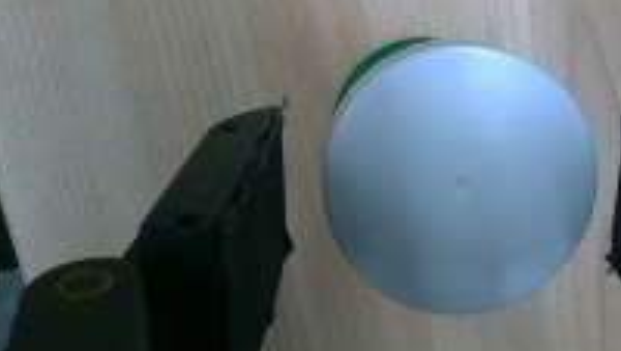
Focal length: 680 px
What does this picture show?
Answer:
A round object with a smooth silver-grey top and a bit of green on its side sits on a light wood-grain surface beside a black gripper finger.
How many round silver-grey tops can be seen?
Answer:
Just one.
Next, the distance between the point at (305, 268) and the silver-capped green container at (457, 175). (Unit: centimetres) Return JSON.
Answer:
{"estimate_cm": 7.0}
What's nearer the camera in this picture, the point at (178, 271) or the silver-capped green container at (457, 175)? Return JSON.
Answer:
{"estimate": "point at (178, 271)"}
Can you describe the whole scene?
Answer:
The camera looks down at a pale wood-grain surface, where a round container with a plain silver-grey top stands right of center. A large black gripper finger comes in from the lower left, and part of another dark piece shows at the right edge. The image is slightly blurry.
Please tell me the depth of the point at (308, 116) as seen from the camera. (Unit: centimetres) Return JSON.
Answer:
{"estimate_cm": 14.9}
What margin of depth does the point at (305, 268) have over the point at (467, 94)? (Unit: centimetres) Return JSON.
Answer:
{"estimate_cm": 6.6}
